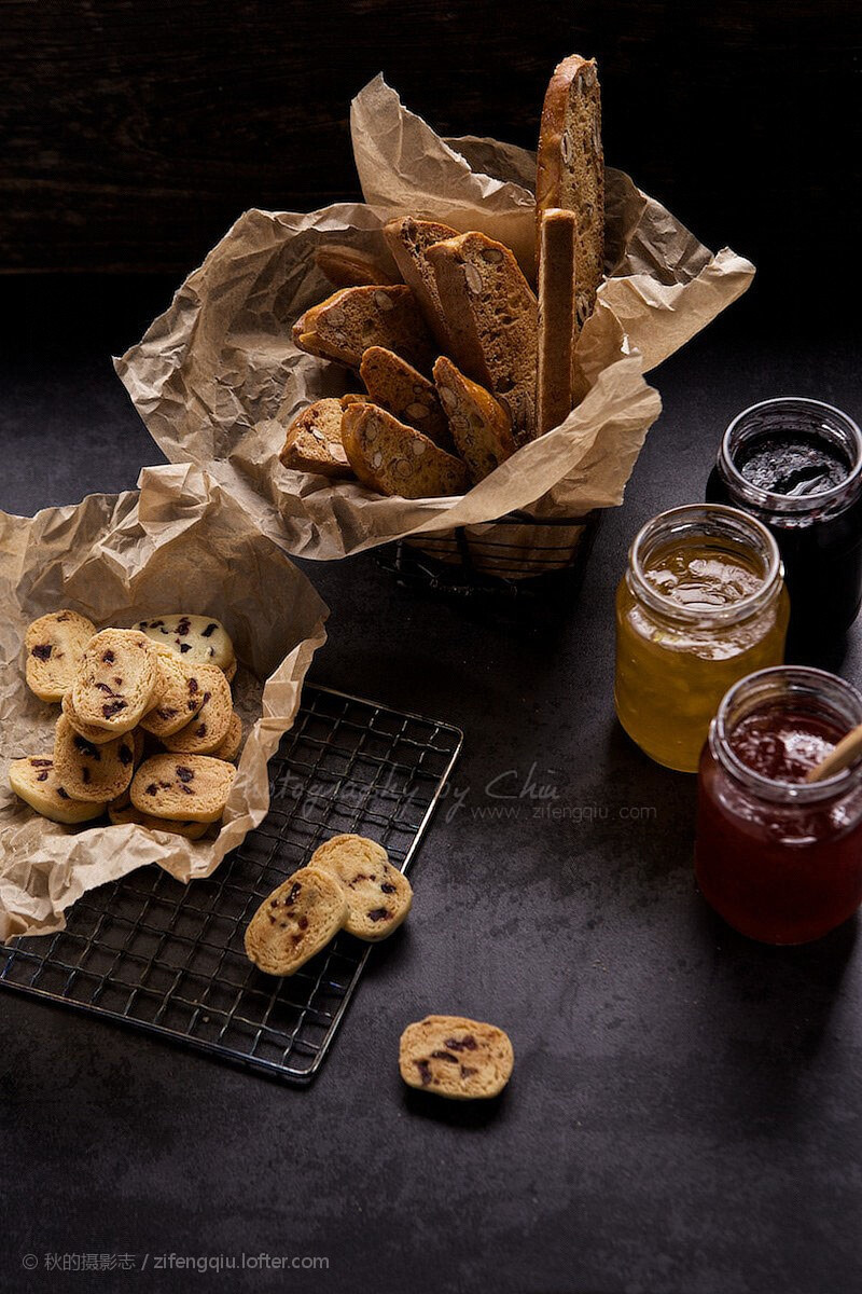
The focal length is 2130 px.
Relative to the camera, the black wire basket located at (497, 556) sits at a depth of 99.0 centimeters.
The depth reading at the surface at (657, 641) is 90.1 centimeters.
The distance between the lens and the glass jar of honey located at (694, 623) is 88.5 centimeters.
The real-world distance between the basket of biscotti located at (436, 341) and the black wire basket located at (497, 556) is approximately 11.1 centimeters.
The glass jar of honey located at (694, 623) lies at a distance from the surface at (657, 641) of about 2.2 centimeters.
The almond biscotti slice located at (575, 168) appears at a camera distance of 97.3 centimeters.
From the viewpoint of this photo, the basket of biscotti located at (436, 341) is 101.7 centimeters away.
